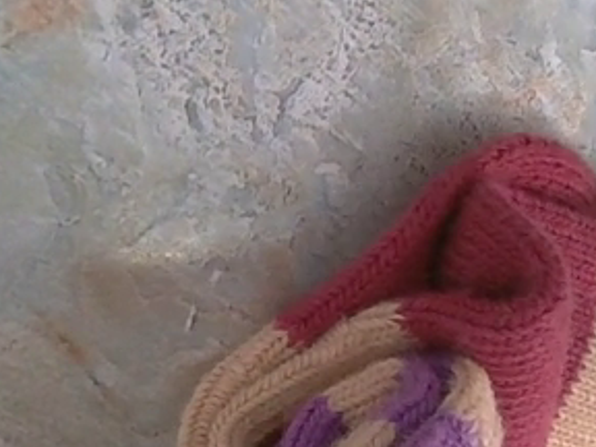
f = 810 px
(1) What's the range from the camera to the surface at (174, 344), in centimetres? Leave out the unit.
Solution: 9.3
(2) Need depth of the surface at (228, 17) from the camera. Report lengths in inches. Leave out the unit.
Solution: 3.3
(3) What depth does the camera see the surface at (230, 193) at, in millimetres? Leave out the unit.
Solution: 90
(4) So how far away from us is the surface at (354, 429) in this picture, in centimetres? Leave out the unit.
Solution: 8.5
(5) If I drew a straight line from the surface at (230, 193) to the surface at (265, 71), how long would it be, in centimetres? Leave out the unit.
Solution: 1.4
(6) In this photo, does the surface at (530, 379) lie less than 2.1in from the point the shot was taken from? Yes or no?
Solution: No
